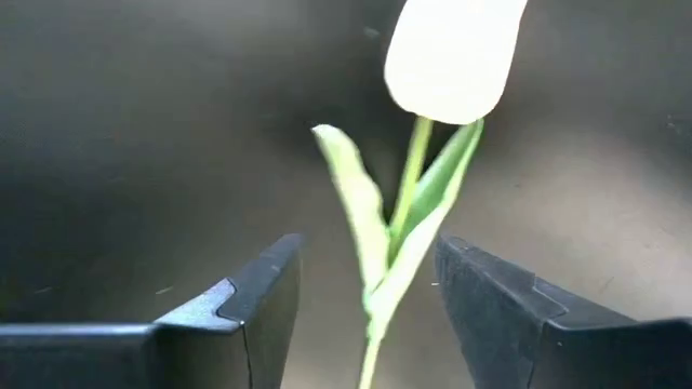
What move in the plane perpendicular to the gripper's axis makes the tool tip face the cream tulip at (449, 54) head-on, in m? Answer in JSON. Use signs: + is right and up. Answer: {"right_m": 0.017, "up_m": 0.057}
the depth at the cream tulip at (449, 54), in m? Answer in JSON. Answer: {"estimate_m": 0.091}
